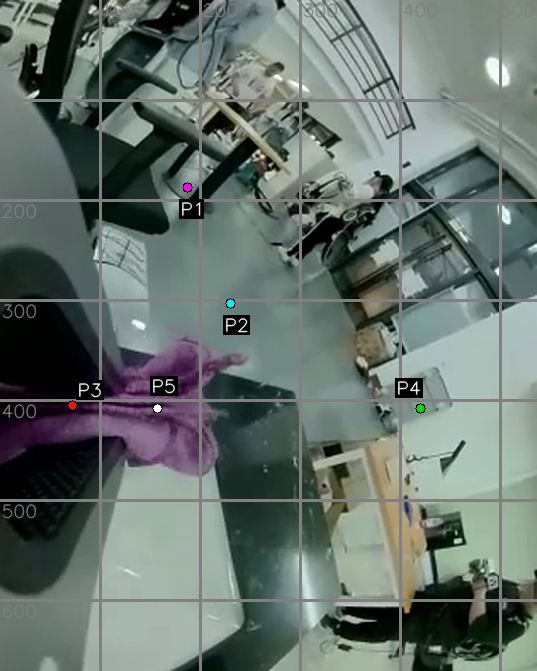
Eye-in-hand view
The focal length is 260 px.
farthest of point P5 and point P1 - Point P1.
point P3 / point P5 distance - 0.03 m.
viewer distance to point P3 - 0.07 m.
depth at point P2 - 1.87 m.
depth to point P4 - 3.56 m.
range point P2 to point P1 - 1.30 m.
